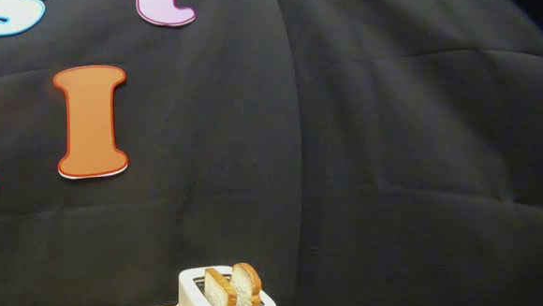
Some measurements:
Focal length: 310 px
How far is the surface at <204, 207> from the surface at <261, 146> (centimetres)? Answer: 24 cm
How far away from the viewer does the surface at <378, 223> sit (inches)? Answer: 27 in
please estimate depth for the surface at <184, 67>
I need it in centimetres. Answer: 71 cm
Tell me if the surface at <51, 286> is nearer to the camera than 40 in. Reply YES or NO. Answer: YES
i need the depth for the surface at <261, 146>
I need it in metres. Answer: 0.80 m
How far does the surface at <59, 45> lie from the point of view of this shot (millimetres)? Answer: 548 mm
